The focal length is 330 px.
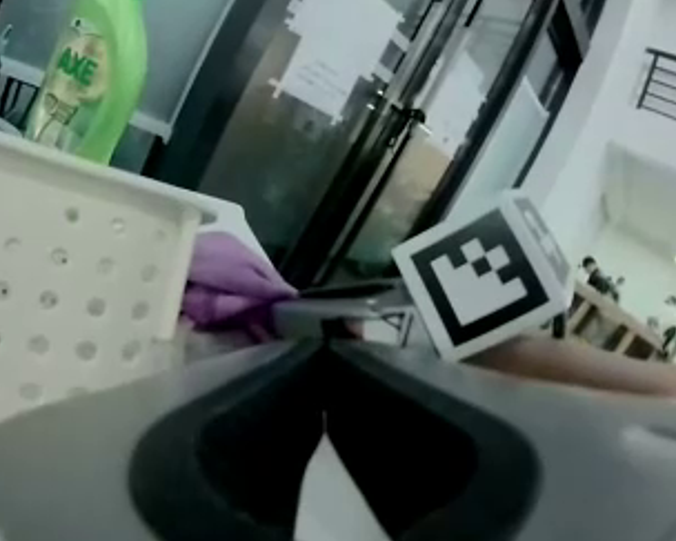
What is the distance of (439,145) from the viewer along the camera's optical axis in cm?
183.2

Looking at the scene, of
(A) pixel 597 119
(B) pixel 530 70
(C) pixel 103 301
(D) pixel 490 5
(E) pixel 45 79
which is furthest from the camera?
(A) pixel 597 119

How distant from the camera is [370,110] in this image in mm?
1404

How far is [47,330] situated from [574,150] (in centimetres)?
326.8

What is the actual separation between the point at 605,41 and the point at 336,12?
2821 millimetres

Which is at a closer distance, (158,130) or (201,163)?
(158,130)

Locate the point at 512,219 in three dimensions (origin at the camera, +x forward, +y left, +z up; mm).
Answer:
(153, -85, 21)

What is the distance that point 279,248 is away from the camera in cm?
165.0

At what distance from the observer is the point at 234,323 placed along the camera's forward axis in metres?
0.257

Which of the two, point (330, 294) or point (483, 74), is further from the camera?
point (483, 74)

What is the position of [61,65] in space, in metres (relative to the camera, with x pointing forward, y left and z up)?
(0.177, 0.217, 0.144)

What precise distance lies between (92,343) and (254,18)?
3.708ft

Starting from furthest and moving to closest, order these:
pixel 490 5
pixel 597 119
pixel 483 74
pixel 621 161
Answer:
pixel 621 161, pixel 597 119, pixel 483 74, pixel 490 5

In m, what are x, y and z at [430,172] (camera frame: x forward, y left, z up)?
(1.939, -0.567, 0.573)

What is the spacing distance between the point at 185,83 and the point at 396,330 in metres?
1.130

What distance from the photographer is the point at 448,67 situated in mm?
1405

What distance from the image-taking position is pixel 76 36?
16.8 cm

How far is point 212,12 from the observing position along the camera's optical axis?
32.75 inches

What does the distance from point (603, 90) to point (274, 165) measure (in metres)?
2.961

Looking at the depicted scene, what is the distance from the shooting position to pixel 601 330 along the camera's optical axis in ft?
4.913

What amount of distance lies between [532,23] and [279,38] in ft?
6.058

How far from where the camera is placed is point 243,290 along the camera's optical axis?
0.860 feet

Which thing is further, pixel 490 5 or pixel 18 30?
pixel 490 5
